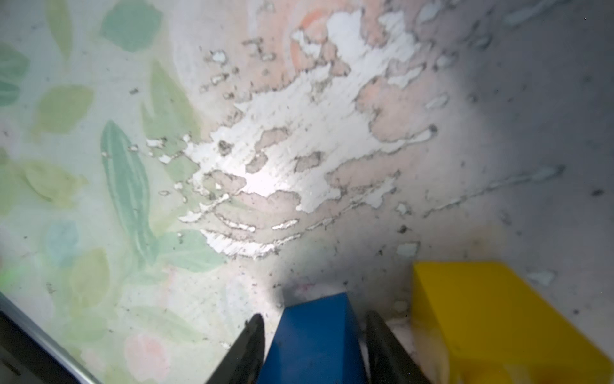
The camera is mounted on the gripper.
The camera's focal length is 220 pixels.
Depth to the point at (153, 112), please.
8.9 centimeters
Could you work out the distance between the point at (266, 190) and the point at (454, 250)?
7.6 centimeters
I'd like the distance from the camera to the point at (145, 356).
13.4 centimeters
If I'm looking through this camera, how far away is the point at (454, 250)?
8.2 centimeters
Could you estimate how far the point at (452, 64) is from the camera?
6.8 centimeters
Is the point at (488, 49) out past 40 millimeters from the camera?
Yes
